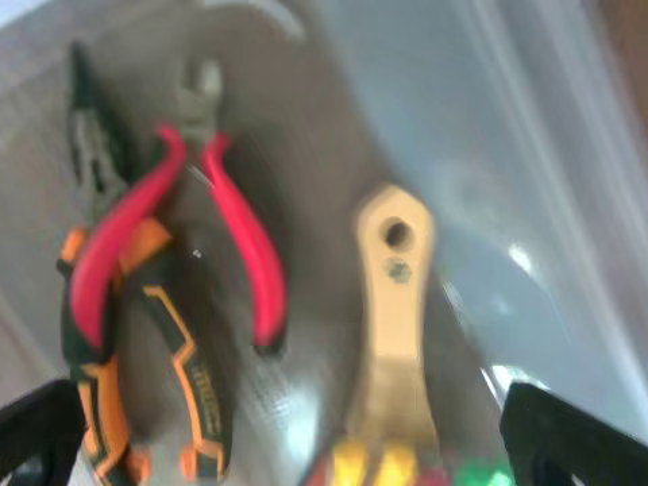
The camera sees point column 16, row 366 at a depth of 166 mm.
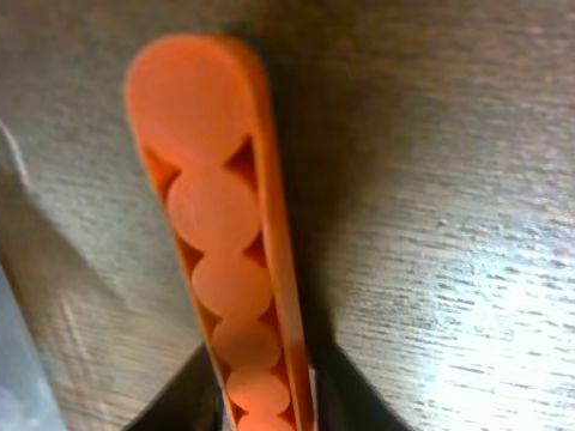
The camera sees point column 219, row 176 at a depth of 64 mm.
